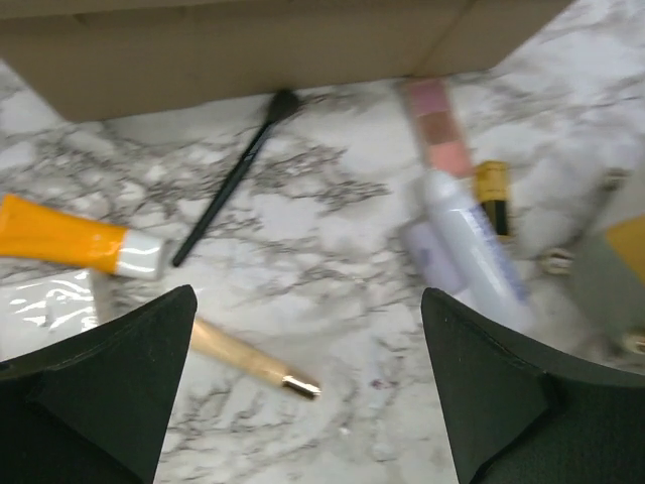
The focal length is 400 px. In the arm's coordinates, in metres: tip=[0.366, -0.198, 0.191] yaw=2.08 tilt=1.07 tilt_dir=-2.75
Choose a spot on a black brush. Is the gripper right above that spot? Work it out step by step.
Black brush: pixel (285, 103)
Where the gripper would land: (267, 309)
Error right in the image ≈ 0.009 m
Error up in the image ≈ 0.177 m
Image right, in the arm's axes = (cos(yaw), sin(yaw)) = (cos(2.08), sin(2.08)) = (-0.487, 0.873)
Image up, in the arm's axes = (-sin(yaw), cos(yaw)) = (-0.873, -0.487)
Move = error right × image right + error up × image up = 0.009 × (-0.487, 0.873) + 0.177 × (-0.873, -0.487) = (-0.159, -0.078) m
New position = tip + move = (0.366, -0.198) + (-0.159, -0.078) = (0.207, -0.276) m
Length of the move = √((-0.159)² + (-0.078)²) = 0.177 m
Lined up (within 0.02 m)? 0.177 ≥ 0.02, so no
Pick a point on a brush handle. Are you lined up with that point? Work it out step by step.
Brush handle: pixel (209, 340)
Where the gripper would land: (267, 309)
Error right in the image ≈ -0.044 m
Error up in the image ≈ -0.024 m
Image right, in the arm's axes = (cos(yaw), sin(yaw)) = (cos(2.08), sin(2.08)) = (-0.487, 0.873)
Image up, in the arm's axes = (-sin(yaw), cos(yaw)) = (-0.873, -0.487)
Move = error right × image right + error up × image up = -0.044 × (-0.487, 0.873) + (-0.024) × (-0.873, -0.487) = (0.042, -0.027) m
New position = tip + move = (0.366, -0.198) + (0.042, -0.027) = (0.408, -0.225) m
Length of the move = √(0.042² + (-0.027)²) = 0.050 m
Lined up (within 0.02 m)? 0.050 ≥ 0.02, so no
